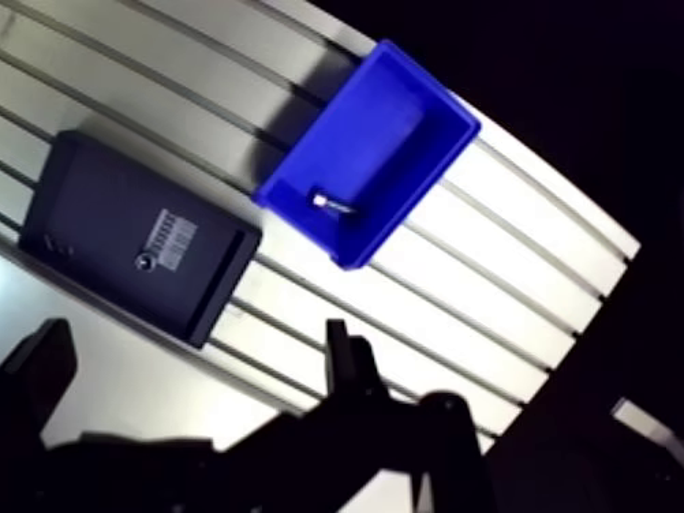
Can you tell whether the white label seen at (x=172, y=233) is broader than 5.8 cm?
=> No.
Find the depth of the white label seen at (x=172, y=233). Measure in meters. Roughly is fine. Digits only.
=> 0.48
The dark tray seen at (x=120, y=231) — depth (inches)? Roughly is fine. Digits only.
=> 19
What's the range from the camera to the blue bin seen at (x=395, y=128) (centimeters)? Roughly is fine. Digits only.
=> 45
